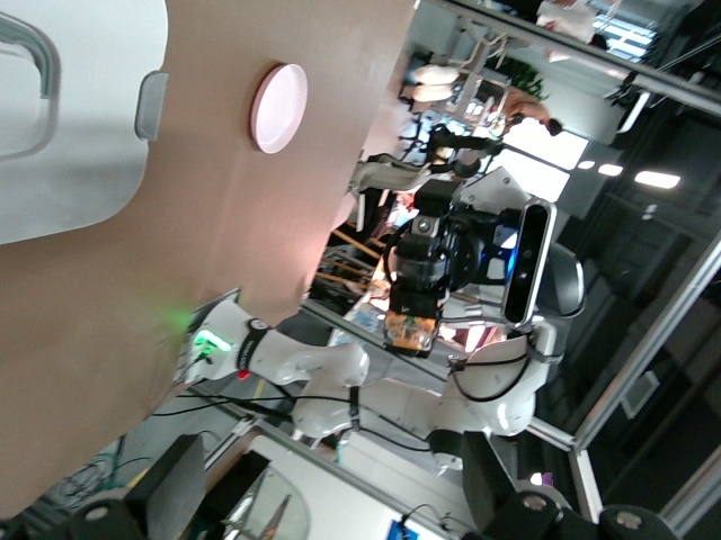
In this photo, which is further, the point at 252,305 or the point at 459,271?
the point at 252,305

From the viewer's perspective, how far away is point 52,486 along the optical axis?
79.3 cm

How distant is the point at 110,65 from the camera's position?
41.6cm

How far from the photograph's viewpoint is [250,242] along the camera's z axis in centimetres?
107.4

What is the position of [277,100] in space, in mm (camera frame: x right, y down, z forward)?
(-171, -345, 860)

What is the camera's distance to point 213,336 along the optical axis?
99.2cm

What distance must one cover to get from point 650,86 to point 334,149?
33.26 inches

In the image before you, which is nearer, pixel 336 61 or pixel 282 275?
pixel 336 61

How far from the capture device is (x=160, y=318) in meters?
0.856

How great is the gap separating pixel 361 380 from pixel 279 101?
0.599 m

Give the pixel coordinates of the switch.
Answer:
[410,329]

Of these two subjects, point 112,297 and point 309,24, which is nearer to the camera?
point 112,297

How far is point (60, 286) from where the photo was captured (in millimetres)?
593

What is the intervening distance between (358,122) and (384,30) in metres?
0.270

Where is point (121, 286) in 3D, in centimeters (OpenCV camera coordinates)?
(-39.6, 1.9, 70.8)

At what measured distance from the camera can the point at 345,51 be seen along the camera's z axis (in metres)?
1.060

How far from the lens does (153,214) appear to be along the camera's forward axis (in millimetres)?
701

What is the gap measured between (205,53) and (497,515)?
2.353ft
